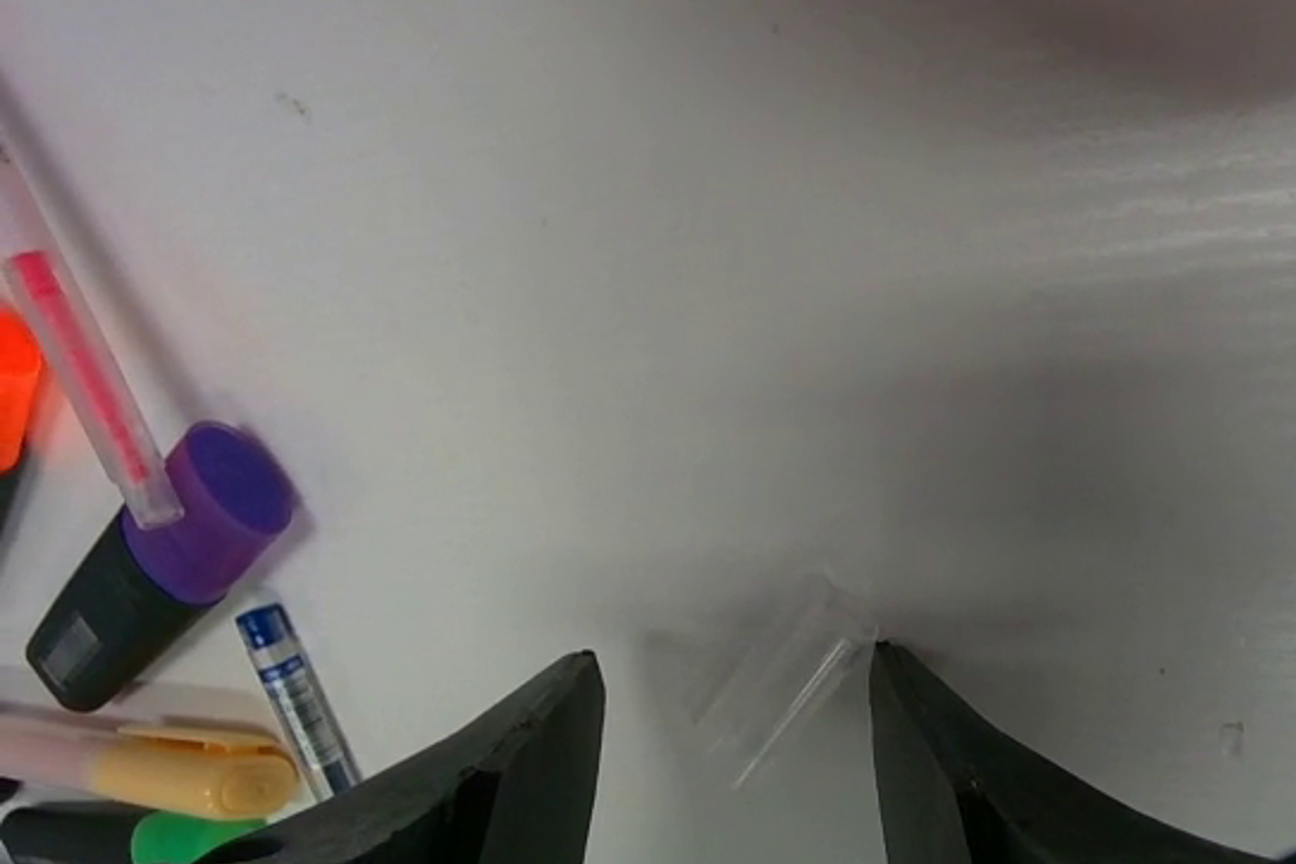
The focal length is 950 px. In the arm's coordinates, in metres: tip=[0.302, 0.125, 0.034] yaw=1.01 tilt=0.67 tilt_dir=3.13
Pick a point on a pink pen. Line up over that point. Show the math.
Pink pen: at (39, 280)
Going straight down, the gripper lands at: (770, 636)
Offset right in the picture ≈ -0.141 m
Offset up in the picture ≈ 0.060 m
Picture right, in the arm's axes = (cos(yaw), sin(yaw)) = (cos(1.01), sin(1.01)) = (0.532, 0.847)
Picture up, in the arm's axes = (-sin(yaw), cos(yaw)) = (-0.847, 0.532)
Move = offset right × picture right + offset up × picture up = -0.141 × (0.532, 0.847) + 0.060 × (-0.847, 0.532) = (-0.126, -0.088) m
Goal = tip + move = (0.302, 0.125) + (-0.126, -0.088) = (0.176, 0.037) m
Distance to move = √((-0.126)² + (-0.088)²) = 0.154 m
Lined up to begin with (within 0.02 m)? 0.154 ≥ 0.02, so no
